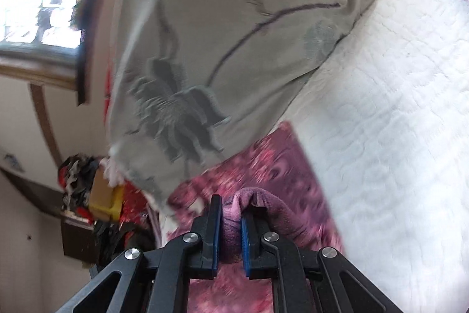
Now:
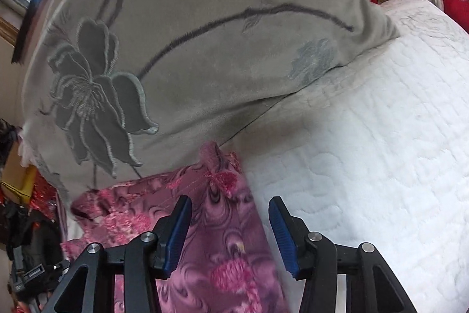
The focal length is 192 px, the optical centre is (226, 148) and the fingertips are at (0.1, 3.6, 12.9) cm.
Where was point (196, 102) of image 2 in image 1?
[249, 93]
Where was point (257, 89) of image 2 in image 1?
[288, 73]
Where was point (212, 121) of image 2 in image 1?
[266, 103]
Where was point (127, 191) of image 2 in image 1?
[214, 173]
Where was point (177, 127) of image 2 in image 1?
[243, 114]
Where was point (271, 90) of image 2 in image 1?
[297, 71]
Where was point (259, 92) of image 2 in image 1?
[290, 75]
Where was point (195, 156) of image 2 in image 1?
[262, 132]
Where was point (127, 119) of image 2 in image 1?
[207, 116]
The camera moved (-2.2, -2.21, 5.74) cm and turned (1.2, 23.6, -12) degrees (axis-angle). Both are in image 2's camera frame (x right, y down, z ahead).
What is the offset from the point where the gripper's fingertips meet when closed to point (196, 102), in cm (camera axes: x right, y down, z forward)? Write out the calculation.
Same point in image 1: (249, 93)
Lens distortion: too large to triangulate
Estimated depth ≈ 14.0 cm
Right of the camera ≈ -2.3 cm
Down from the camera ≈ -3.5 cm
Offset = (right, down, depth) - fingertips = (-2.3, -3.5, 14.0) - (0.1, 3.6, 12.9) = (-2.4, -7.1, 1.1) cm
Between the fingers? no
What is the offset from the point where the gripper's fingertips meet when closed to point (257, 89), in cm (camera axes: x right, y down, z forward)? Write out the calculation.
Same point in image 1: (288, 73)
Lens distortion: too large to triangulate
Estimated depth ≈ 13.5 cm
Right of the camera ≈ 2.3 cm
Down from the camera ≈ -4.3 cm
Offset = (right, down, depth) - fingertips = (2.3, -4.3, 13.5) - (0.1, 3.6, 12.9) = (2.2, -7.9, 0.6) cm
Between the fingers? no
